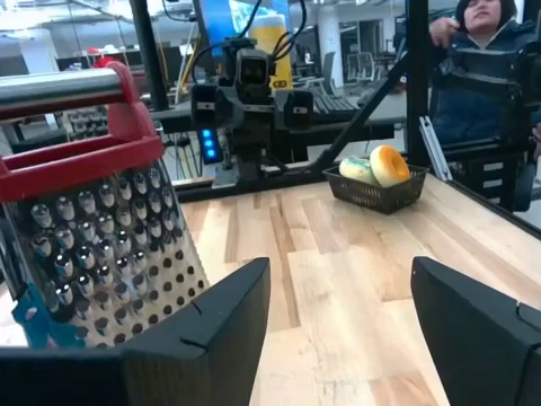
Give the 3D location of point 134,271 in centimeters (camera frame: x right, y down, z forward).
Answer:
(-9.5, 4.8, 27.0)

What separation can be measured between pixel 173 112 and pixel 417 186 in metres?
0.783

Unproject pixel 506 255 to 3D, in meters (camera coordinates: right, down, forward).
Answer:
(0.282, 0.063, 0.406)

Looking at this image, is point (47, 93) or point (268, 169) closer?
point (47, 93)

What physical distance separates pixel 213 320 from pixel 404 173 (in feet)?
1.796

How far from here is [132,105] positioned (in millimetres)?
279

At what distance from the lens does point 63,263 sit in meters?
0.240

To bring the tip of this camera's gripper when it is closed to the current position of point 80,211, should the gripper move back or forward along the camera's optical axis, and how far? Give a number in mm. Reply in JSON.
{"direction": "forward", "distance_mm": 136}

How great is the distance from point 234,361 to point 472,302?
0.050 metres

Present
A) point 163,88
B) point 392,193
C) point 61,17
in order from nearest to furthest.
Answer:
point 392,193
point 163,88
point 61,17

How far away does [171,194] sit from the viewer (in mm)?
294

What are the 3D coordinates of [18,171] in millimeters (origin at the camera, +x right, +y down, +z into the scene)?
(-142, -18, 223)

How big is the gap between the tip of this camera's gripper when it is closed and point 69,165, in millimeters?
197

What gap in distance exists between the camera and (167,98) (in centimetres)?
114.3

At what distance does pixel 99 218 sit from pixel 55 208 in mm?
25

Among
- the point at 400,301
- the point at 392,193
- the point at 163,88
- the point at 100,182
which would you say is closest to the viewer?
the point at 100,182

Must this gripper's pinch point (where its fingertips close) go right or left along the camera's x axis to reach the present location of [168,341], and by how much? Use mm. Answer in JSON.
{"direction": "left", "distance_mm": 38}

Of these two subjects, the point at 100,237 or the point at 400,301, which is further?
the point at 400,301

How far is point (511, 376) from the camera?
0.059 m

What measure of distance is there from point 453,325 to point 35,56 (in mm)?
5359

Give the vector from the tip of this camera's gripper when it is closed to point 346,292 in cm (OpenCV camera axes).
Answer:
(6.3, 7.9, 28.8)

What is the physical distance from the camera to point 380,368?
291 millimetres

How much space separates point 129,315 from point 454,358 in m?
0.242

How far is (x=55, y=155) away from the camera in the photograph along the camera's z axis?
0.293 metres

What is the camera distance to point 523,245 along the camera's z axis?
42.0cm

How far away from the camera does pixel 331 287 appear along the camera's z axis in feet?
1.344
